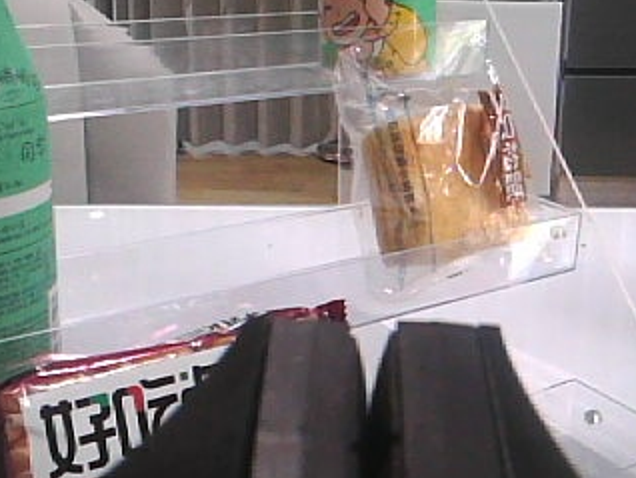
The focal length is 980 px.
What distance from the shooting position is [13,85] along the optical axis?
0.35 m

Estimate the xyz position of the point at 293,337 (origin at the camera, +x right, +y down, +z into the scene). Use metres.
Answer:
(-0.003, 0.011, 0.112)

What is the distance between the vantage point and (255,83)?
0.48 metres

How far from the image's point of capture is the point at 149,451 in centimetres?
8.9

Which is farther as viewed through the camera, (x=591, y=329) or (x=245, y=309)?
(x=591, y=329)

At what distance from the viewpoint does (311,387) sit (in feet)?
0.34

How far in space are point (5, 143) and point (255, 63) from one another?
0.16m

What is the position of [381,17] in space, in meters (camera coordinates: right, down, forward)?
(0.033, -0.117, 0.509)

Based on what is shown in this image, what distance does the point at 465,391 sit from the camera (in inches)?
3.88

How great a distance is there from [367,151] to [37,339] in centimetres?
19.2

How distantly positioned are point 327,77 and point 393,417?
0.42m

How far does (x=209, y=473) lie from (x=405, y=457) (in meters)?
0.02

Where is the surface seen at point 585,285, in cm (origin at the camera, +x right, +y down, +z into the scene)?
(20.8, 3.6, 76.0)

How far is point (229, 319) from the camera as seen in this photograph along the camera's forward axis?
1.297ft

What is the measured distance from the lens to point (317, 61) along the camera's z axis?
0.50 meters

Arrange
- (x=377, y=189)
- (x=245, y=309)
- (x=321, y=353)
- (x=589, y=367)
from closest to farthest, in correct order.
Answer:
(x=321, y=353) → (x=245, y=309) → (x=377, y=189) → (x=589, y=367)

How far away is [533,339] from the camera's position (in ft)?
2.19

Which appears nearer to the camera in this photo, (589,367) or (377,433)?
(377,433)

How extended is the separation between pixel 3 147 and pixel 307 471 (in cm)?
28.3

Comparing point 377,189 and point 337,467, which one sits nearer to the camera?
point 337,467

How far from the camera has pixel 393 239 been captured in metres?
0.47

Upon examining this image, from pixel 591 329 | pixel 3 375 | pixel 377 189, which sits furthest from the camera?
pixel 591 329

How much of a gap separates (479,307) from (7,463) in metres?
0.45
